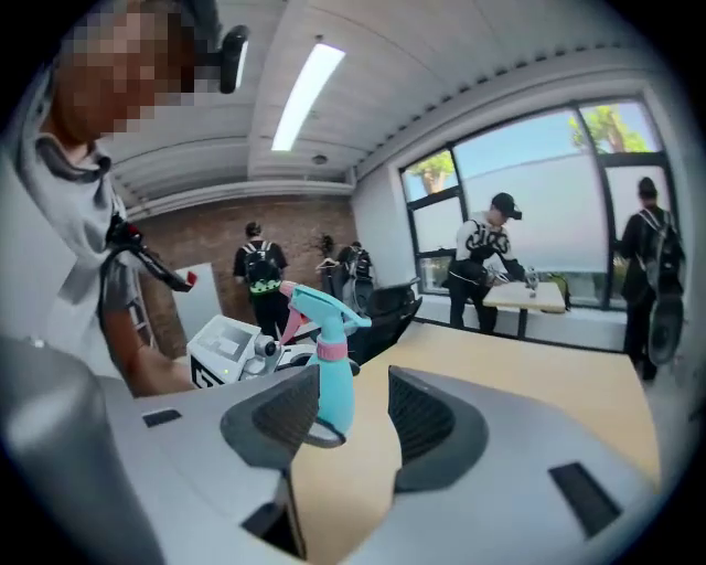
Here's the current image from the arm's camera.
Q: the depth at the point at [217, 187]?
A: 163.5 cm.
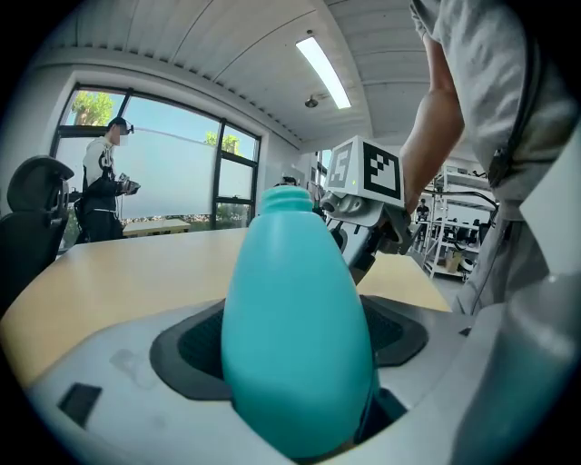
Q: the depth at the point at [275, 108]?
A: 210.3 cm.
